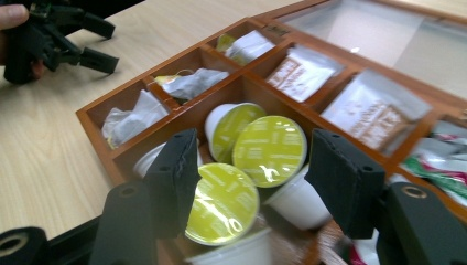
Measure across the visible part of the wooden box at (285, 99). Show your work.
Actual size ≈ 24.7 cm
Endpoints: (127, 82), (459, 118)
Apparent size = sqrt((459 - 127)^2 + (118 - 82)^2) = 334 px
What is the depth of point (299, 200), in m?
0.14
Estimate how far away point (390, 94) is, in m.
0.17
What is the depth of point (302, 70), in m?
0.21
